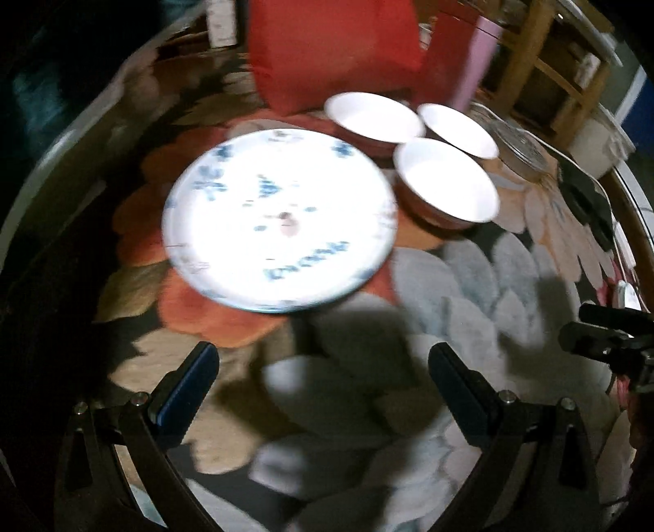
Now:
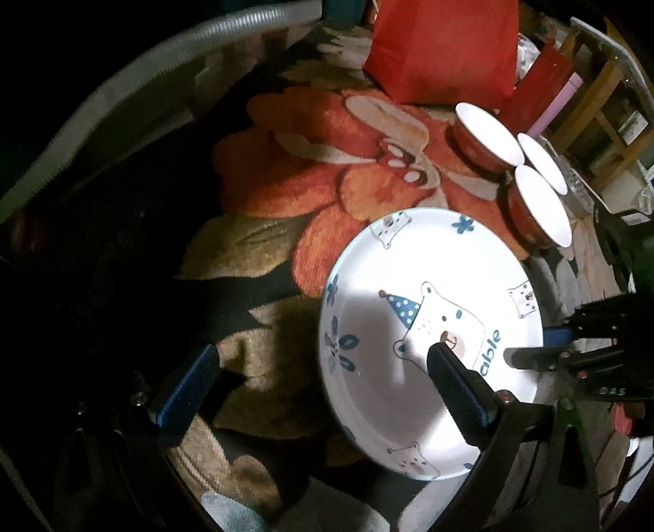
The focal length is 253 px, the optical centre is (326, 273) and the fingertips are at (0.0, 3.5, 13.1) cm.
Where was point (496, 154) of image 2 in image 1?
[372, 137]
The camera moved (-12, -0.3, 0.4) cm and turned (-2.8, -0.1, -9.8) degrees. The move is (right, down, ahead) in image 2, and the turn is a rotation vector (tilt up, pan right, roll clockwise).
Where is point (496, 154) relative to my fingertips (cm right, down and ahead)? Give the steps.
In image 1: (372, 137)
Lens distortion: too large to triangulate
Depth ≈ 20.8 cm
Right of the camera ≈ 18.7 cm
Down from the camera ≈ -13.1 cm
From the fingertips = (right, down, depth) - fingertips = (18.7, -13.1, 20.8) - (0.0, 3.5, 13.1) = (18.7, -16.6, 7.7) cm
Is that point where the fingertips would close? no
